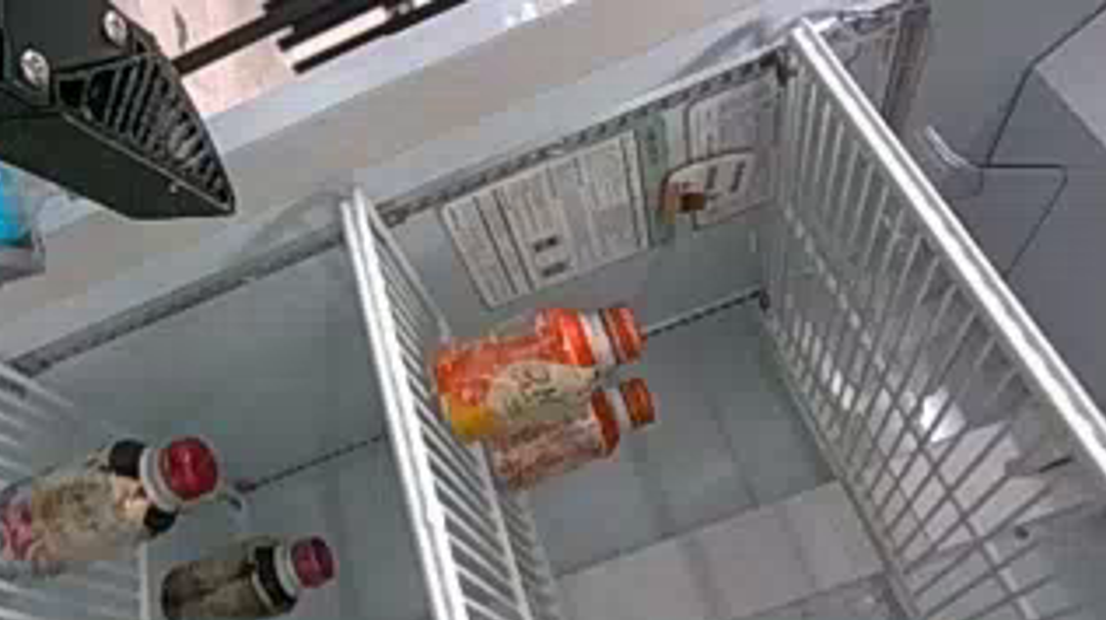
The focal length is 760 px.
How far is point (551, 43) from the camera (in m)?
0.431
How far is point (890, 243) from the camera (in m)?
0.424
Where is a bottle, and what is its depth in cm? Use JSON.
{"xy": [516, 376], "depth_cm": 45.4}
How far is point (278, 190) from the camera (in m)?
0.468
